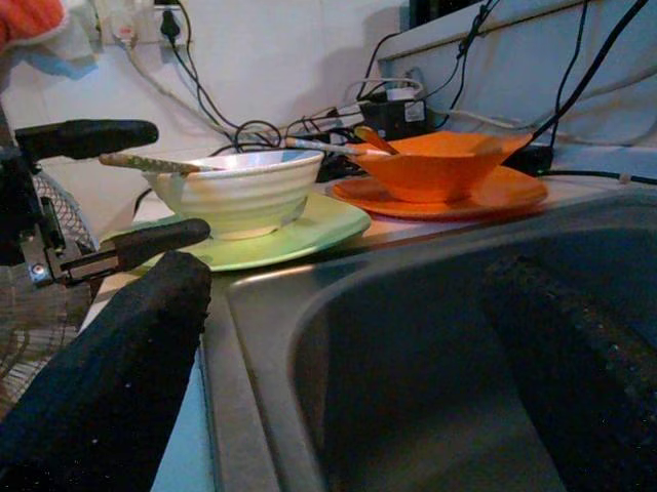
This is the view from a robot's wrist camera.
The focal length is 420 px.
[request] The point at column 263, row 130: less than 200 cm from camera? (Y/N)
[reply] Y
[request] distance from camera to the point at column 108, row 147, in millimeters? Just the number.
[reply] 270
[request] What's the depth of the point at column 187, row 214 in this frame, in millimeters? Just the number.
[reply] 329
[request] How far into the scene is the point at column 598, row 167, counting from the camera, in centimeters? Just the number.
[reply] 46.7
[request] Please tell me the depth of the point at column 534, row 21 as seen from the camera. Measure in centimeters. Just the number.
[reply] 50.4
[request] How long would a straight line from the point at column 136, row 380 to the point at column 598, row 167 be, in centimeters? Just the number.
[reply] 53.5
